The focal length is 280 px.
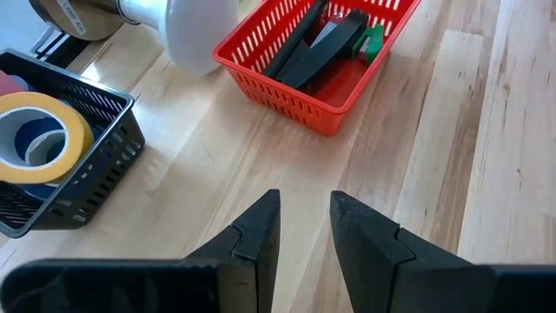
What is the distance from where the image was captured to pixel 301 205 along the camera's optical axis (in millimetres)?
214

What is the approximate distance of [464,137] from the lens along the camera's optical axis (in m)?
0.227

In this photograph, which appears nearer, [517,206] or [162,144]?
[517,206]

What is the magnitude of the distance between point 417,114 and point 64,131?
272 mm

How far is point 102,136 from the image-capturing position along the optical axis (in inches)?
7.71

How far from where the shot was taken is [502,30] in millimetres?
278

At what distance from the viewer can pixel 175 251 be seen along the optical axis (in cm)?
20.6

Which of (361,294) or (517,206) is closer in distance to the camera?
(361,294)

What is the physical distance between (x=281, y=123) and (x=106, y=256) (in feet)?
0.568

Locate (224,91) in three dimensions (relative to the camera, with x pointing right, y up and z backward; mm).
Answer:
(-54, 66, -275)

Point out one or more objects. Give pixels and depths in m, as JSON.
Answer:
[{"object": "black basket", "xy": [95, 174], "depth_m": 0.205}, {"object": "red basket", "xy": [287, 91], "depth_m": 0.206}, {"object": "black stapler", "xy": [326, 39], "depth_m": 0.259}]

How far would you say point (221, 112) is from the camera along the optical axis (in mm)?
263

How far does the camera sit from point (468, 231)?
0.633ft

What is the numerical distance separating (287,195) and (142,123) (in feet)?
0.515

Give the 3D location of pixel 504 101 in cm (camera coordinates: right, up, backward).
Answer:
(19.3, 4.9, -23.9)

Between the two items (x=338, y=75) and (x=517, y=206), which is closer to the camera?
(x=517, y=206)

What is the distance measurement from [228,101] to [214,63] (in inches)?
1.58

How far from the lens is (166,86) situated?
286mm
